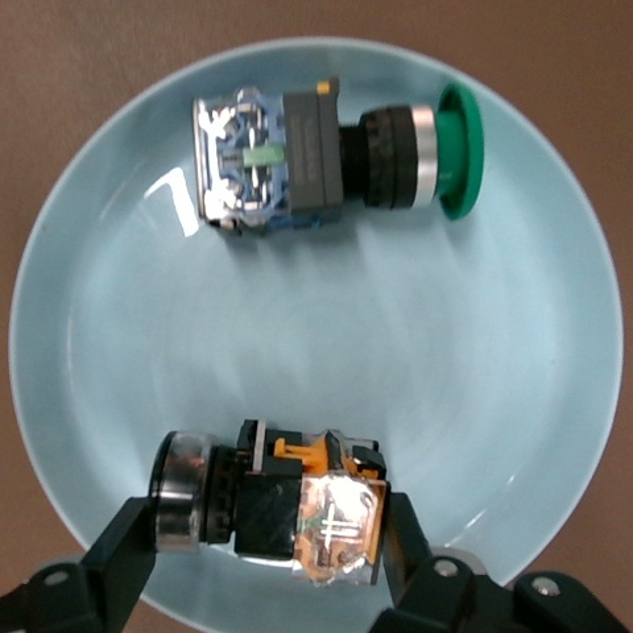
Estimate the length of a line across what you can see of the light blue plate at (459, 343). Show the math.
True size: about 18.2 cm
Opposite edges: (19, 275), (621, 328)
Apparent size = sqrt((621 - 19)^2 + (328 - 275)^2) = 604 px
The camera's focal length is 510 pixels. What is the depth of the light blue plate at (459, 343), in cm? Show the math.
Depth = focal length * true size / apparent size = 510 * 18.2 / 604 = 15.4 cm
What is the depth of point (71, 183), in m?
0.143
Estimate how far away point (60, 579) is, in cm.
10.9
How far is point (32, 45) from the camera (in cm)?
16.1
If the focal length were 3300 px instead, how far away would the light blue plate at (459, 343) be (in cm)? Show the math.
Depth = focal length * true size / apparent size = 3300 * 18.2 / 604 = 99.4 cm
